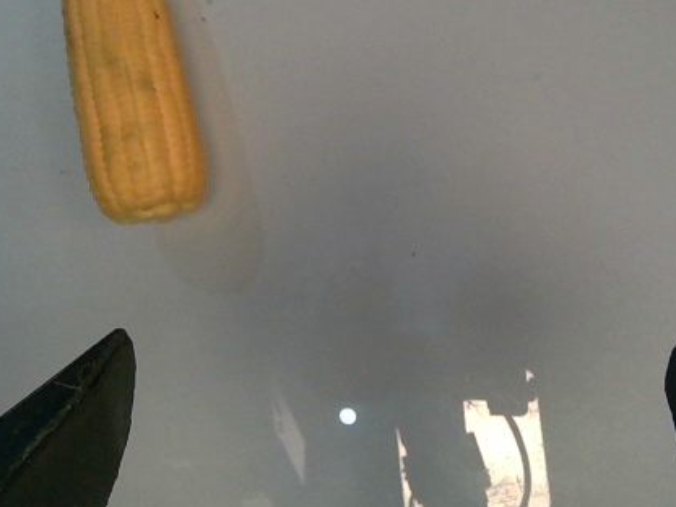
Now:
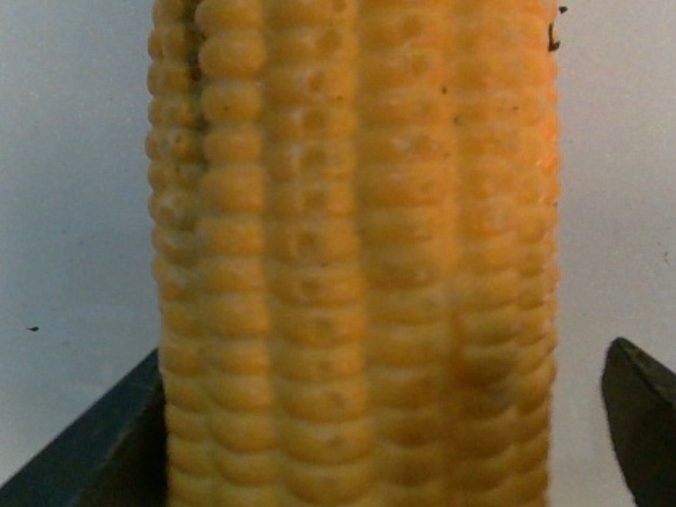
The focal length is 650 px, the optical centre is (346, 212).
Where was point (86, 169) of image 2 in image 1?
[70, 117]
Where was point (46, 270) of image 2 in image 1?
[63, 153]
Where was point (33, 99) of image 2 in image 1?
[50, 100]
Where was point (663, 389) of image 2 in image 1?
on the gripper
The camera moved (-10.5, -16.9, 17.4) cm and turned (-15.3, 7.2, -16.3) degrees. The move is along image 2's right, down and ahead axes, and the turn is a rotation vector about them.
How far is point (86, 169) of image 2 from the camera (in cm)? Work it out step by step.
Same point in image 1: (70, 117)
Lens distortion: small
Without the rotation = (70, 117) rotated by (15.3, -7.2, 16.3) degrees = (6, -186)
Shift in y = -186 − 169 = -355 px
Pixels from centre = -186 − 212 = -398 px
Depth = (focal length × move down − pixels from centre × move ahead) / shift = (650 × (-16.9) − (-398) × 17.4) / (-355) = (-10985 − (-6925.2)) / (-355) = -4059.8 / (-355) = 11.4 cm
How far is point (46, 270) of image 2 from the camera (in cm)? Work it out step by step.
Same point in image 1: (63, 153)
Lens distortion: small
Without the rotation = (63, 153) rotated by (15.3, -7.2, 16.3) degrees = (-9, -144)
Shift in y = -144 − 270 = -414 px
Pixels from centre = -144 − 212 = -356 px
Depth = (focal length × move down − pixels from centre × move ahead) / shift = (650 × (-16.9) − (-356) × 17.4) / (-414) = (-10985 − (-6194.4)) / (-414) = -4790.6 / (-414) = 11.6 cm
